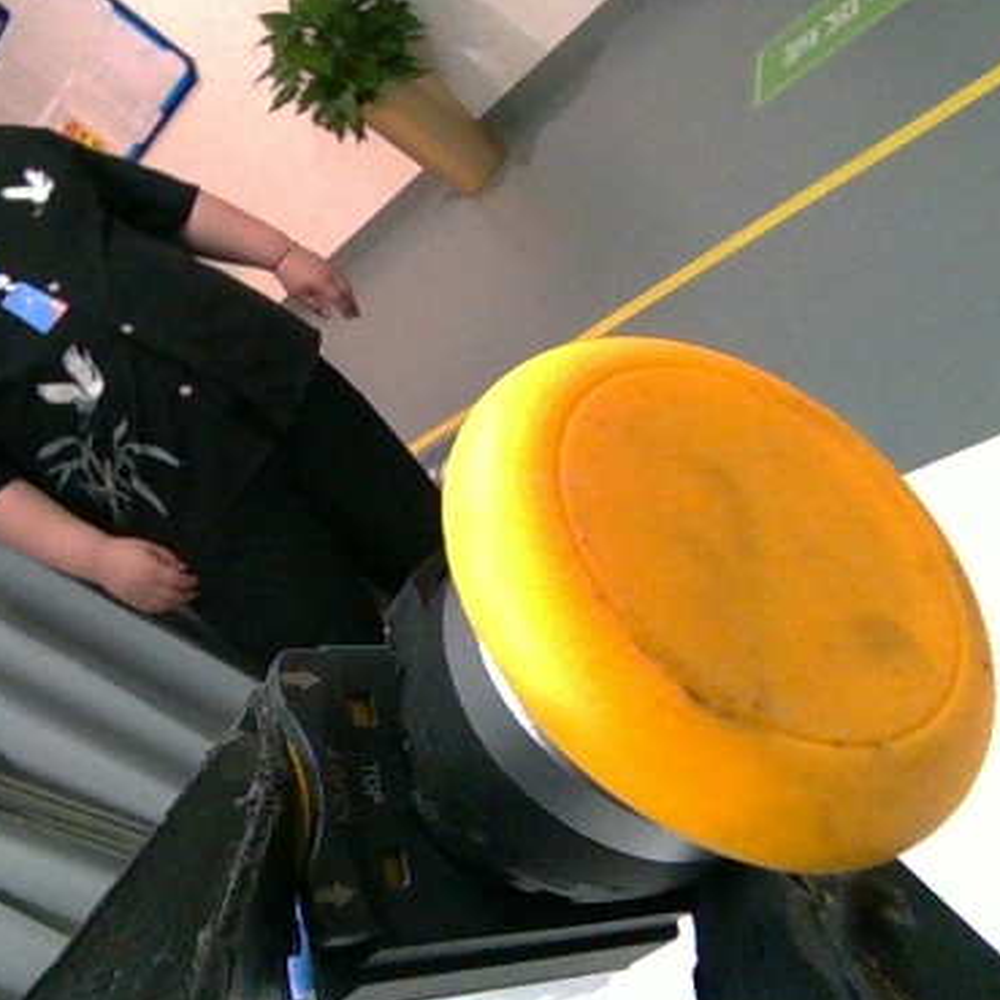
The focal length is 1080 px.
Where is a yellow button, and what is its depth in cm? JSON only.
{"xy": [714, 605], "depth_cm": 6.7}
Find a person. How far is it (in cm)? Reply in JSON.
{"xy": [52, 388], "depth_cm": 126.4}
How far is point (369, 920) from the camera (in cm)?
8.2
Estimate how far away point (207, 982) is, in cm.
6.4
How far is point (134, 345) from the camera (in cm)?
129.8
